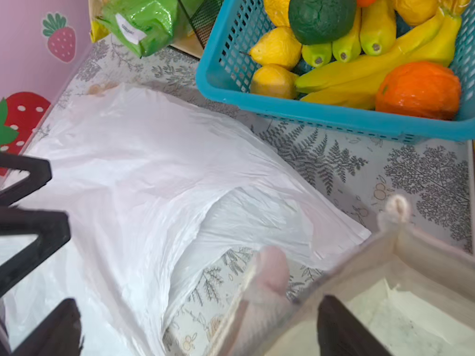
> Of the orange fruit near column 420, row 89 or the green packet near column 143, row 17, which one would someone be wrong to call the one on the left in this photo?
the orange fruit
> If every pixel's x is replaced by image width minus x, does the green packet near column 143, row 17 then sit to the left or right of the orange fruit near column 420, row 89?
right
